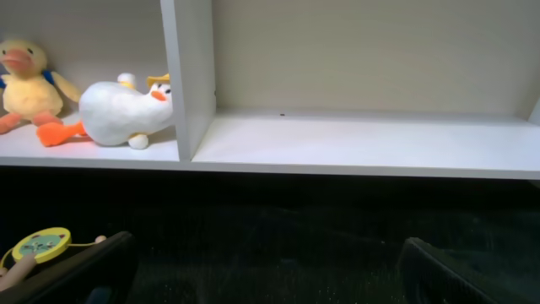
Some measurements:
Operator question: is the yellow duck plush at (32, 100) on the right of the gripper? nope
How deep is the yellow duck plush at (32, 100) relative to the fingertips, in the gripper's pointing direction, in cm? 28.1 cm or so.
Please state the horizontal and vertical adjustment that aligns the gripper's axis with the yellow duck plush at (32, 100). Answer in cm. You'd move 32.4 cm left and 3.8 cm down.
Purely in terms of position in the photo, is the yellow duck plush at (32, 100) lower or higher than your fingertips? In the photo, the yellow duck plush at (32, 100) appears higher than the fingertips.
